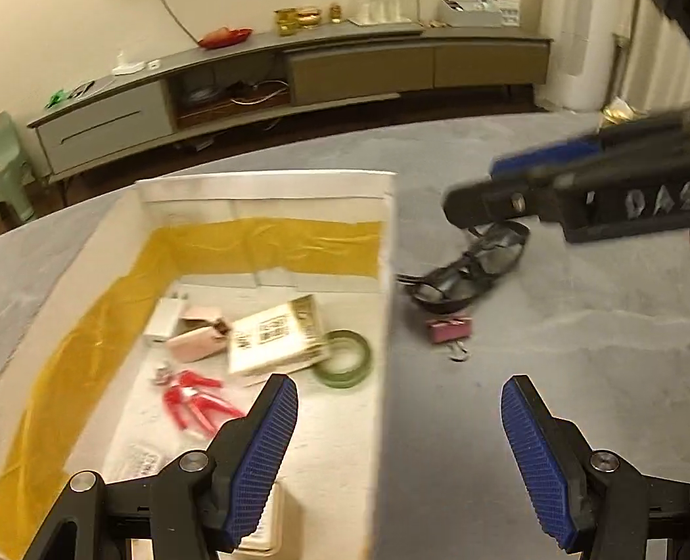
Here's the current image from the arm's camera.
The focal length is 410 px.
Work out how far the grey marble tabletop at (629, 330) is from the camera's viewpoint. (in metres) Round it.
0.29 metres
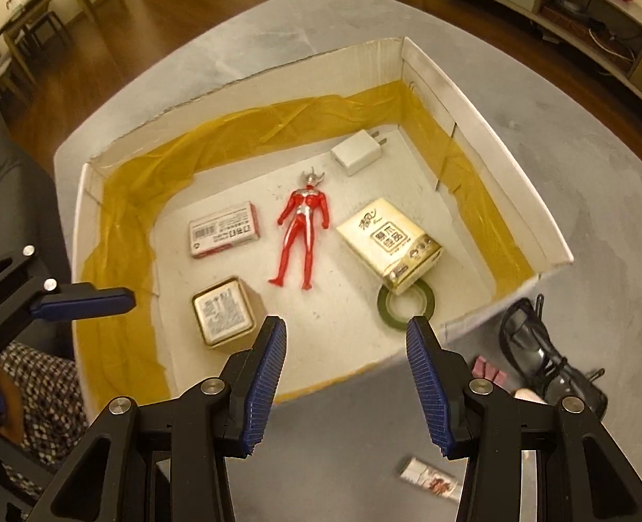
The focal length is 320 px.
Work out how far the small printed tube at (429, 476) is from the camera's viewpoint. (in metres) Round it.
0.20 metres
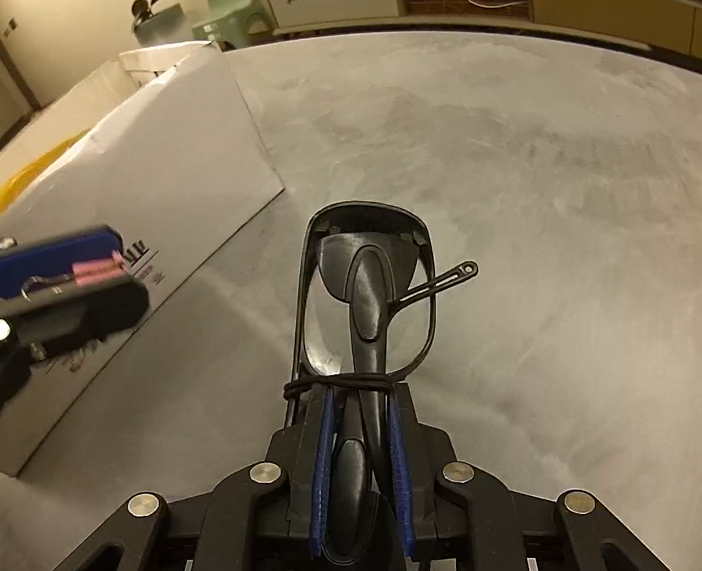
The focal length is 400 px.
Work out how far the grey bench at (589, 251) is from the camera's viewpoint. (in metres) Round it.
0.19 metres
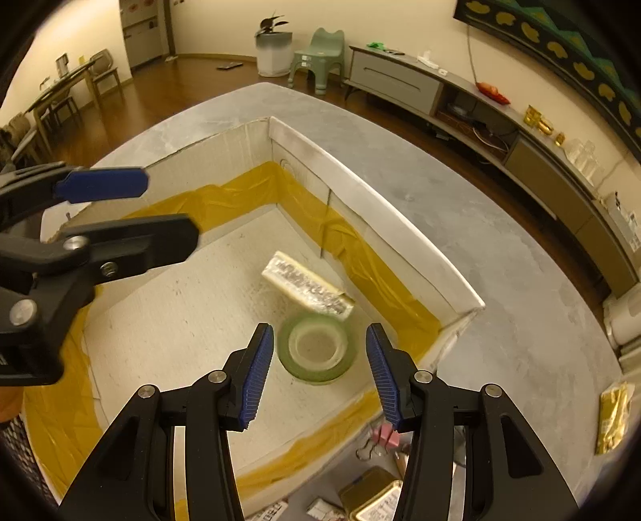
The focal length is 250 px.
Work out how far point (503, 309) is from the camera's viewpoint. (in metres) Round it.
0.24 metres
